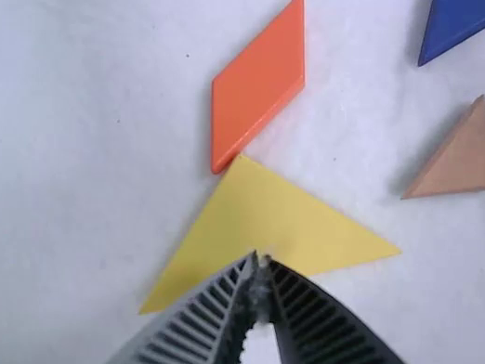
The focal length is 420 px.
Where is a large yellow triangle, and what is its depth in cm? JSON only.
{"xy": [270, 226], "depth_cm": 14.5}
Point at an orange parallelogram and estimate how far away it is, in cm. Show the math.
Location: (257, 84)
Edges: (233, 59), (282, 108)
Size in pixels = sqrt((282 - 233)^2 + (108 - 59)^2) = 69 px
Actual size ≈ 2.6 cm
Depth = focal length * actual size / size in pixels = 420 * 2.6 / 69 = 15.8 cm
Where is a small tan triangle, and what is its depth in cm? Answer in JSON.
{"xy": [461, 156], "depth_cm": 14.6}
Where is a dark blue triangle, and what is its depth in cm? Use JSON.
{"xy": [471, 6], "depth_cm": 14.8}
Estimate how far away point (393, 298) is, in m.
0.150
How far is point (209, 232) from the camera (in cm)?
14.6
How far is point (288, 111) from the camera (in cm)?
15.8
